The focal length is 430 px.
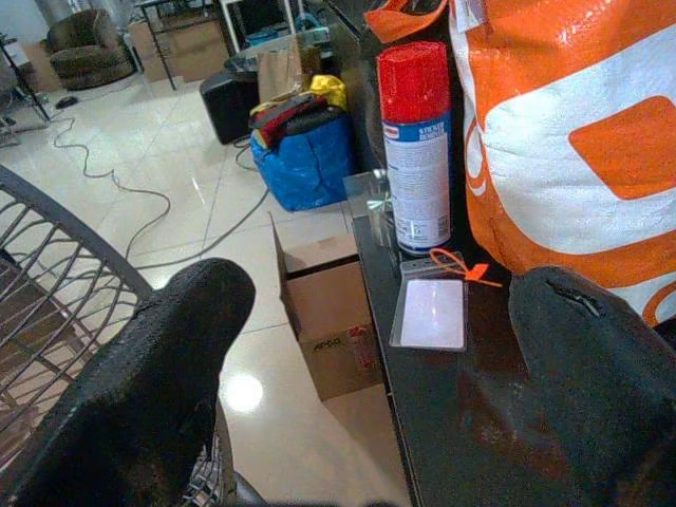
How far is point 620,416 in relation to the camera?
0.206 ft

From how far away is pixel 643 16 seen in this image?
0.205 meters

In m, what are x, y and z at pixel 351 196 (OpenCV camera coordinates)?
(0.013, -0.081, 0.562)

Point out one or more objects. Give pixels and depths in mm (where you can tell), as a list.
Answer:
- red-capped can [415, 147]: 358 mm
- orange tie [479, 271]
- small clear card [428, 314]

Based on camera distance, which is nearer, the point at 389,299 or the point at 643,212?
the point at 643,212

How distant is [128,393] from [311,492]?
83.6 cm

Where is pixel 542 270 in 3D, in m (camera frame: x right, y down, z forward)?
(0.043, 0.003, 0.091)

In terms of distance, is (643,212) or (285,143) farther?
(285,143)

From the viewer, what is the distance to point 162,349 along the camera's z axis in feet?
0.216

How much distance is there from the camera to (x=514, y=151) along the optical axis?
277 millimetres

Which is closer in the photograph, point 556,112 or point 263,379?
point 556,112

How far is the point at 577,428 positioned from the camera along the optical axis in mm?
73

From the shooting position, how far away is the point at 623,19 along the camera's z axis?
0.683ft

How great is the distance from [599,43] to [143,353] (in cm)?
25.7

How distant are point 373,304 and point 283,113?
42.36 inches

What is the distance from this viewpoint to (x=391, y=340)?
35.9cm

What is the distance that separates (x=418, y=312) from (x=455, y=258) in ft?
0.219

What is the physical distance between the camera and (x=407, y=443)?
296 millimetres
